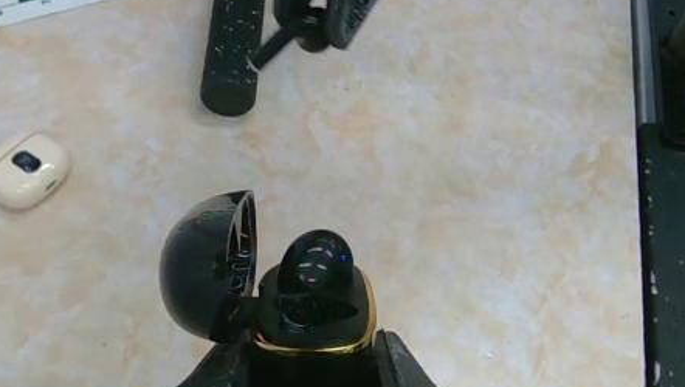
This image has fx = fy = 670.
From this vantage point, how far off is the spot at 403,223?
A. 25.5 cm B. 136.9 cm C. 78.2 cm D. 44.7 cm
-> D
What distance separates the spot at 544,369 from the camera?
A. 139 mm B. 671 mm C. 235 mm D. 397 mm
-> D
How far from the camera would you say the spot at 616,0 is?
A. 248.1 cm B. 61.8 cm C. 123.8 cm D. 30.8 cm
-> B
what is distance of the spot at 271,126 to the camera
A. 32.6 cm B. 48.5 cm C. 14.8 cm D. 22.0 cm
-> B
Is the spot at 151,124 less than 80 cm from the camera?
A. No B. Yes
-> B
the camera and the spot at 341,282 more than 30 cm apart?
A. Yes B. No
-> B
